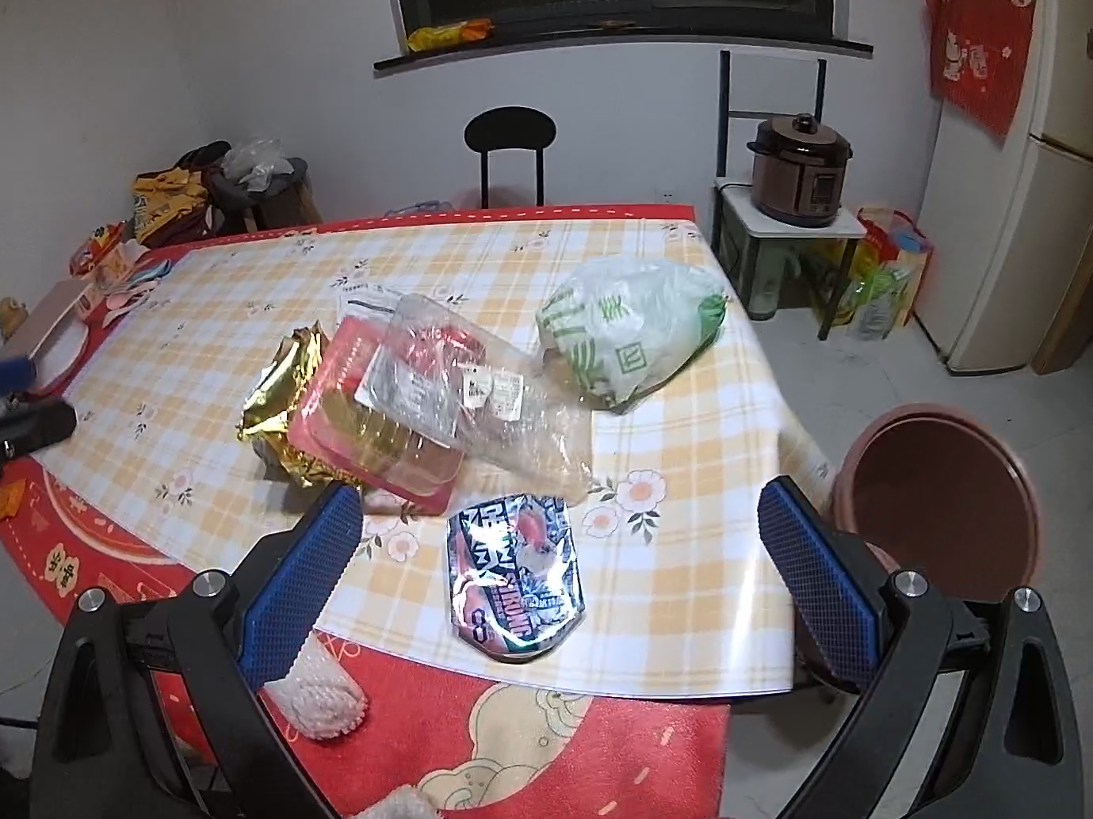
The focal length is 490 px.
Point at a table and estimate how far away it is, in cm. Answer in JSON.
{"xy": [256, 282], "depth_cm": 70.3}
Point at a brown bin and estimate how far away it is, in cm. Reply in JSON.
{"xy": [947, 504], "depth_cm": 41.2}
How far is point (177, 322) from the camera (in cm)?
64.9
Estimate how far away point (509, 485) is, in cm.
38.3
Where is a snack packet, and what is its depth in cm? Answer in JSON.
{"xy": [516, 596], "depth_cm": 29.0}
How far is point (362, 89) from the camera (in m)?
1.31
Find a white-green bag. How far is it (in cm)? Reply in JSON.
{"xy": [628, 328], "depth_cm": 40.1}
